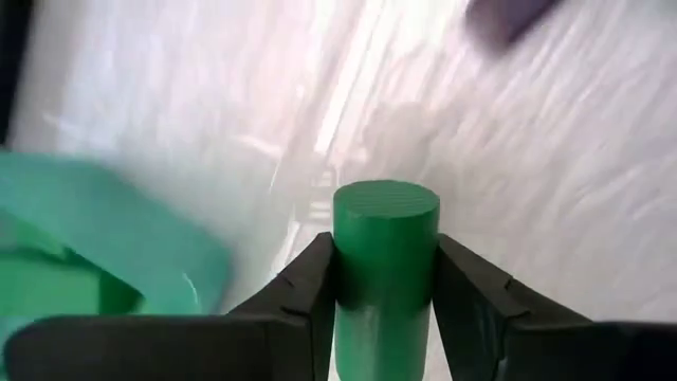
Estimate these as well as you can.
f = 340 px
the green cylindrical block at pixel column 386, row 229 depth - 81 millimetres
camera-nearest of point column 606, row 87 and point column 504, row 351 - Point column 504, row 351
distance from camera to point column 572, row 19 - 137 millimetres
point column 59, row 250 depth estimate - 156 millimetres
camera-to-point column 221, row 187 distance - 171 millimetres
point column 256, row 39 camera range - 156 millimetres
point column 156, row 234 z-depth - 155 millimetres
